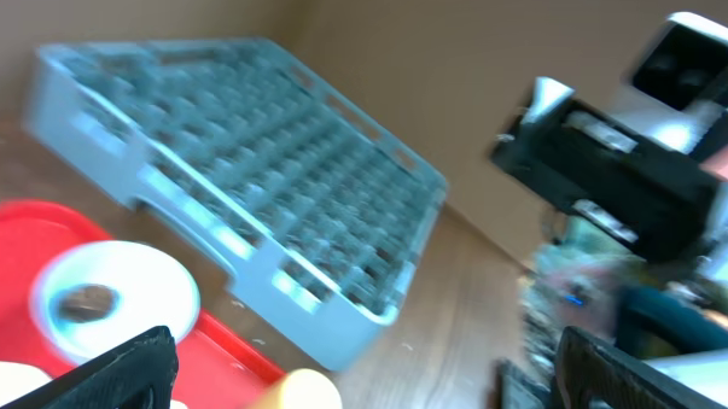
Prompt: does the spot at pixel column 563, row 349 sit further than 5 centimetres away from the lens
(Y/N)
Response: Y

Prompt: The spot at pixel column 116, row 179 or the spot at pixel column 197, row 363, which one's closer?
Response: the spot at pixel column 197, row 363

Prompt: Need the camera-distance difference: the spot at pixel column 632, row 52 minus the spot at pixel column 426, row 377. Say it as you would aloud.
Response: twenty-two centimetres

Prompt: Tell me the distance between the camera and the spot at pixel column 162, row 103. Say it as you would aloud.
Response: fifty-eight centimetres

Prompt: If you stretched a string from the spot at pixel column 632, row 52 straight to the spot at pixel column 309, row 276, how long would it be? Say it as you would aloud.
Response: seventy-seven centimetres

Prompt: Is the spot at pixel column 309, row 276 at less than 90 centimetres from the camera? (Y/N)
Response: Y

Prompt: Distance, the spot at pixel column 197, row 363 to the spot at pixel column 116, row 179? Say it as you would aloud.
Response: twenty-three centimetres

